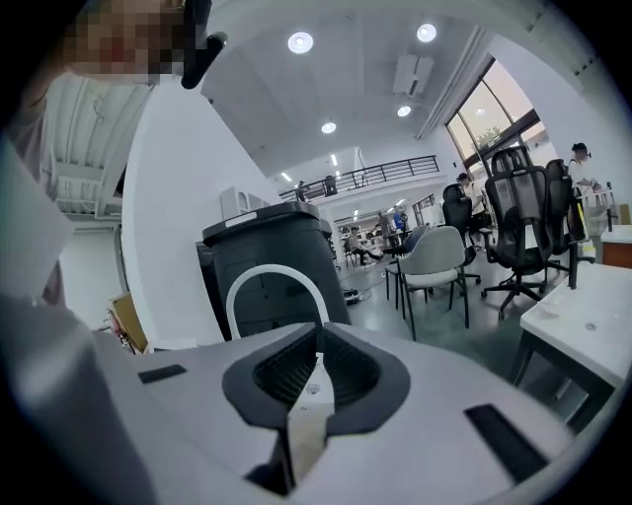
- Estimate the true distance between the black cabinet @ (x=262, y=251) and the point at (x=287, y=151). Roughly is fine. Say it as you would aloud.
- Six hundred nine centimetres.
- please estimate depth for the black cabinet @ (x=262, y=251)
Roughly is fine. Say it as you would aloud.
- Fifty-four centimetres.
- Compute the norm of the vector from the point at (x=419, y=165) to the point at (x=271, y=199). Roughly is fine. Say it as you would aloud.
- Five hundred eighty-nine centimetres.
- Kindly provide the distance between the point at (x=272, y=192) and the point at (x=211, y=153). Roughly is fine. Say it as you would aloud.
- One hundred seventy-one centimetres.
